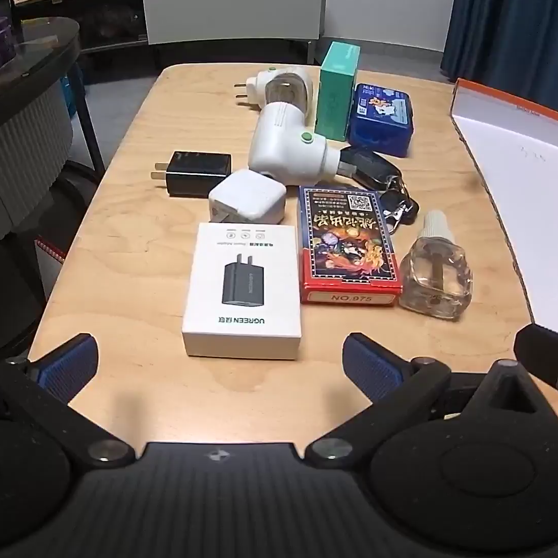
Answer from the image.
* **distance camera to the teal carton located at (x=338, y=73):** 29.0cm
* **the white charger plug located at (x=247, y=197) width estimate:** 5.0cm
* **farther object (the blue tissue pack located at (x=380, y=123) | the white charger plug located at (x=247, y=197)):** The blue tissue pack
